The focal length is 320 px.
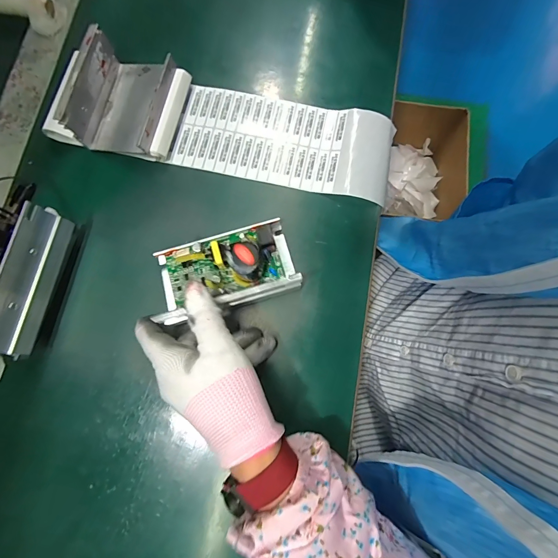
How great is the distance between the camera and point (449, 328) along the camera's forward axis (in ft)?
1.003

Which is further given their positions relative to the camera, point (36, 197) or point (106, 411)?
point (36, 197)

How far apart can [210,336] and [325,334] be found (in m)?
0.124

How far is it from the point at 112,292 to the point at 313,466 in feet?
0.813

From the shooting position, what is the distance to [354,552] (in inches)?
8.17

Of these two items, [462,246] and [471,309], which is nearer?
[471,309]

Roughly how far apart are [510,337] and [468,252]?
0.100 m

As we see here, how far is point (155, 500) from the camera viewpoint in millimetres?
287

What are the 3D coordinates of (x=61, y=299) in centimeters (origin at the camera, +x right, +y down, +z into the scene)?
(-22.1, 2.1, 32.5)

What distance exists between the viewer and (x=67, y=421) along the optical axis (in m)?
0.300

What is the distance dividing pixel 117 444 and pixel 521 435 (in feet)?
1.051

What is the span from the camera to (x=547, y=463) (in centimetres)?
18.1

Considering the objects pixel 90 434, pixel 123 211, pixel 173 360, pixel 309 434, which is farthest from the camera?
pixel 123 211

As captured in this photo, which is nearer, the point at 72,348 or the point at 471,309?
the point at 471,309

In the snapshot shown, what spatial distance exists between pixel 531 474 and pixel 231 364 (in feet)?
0.632

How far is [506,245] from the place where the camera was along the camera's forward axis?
0.256 metres

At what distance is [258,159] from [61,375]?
0.296m

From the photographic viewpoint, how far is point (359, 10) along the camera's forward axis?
15.64 inches

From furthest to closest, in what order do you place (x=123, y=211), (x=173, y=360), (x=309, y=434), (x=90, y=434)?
1. (x=123, y=211)
2. (x=90, y=434)
3. (x=309, y=434)
4. (x=173, y=360)

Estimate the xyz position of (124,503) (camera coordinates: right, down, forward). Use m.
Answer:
(-0.138, 0.200, 0.286)

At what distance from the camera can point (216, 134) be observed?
1.174 ft

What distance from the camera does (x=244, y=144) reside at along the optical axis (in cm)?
35.5

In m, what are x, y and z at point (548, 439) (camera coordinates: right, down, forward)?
(0.158, 0.094, 0.187)
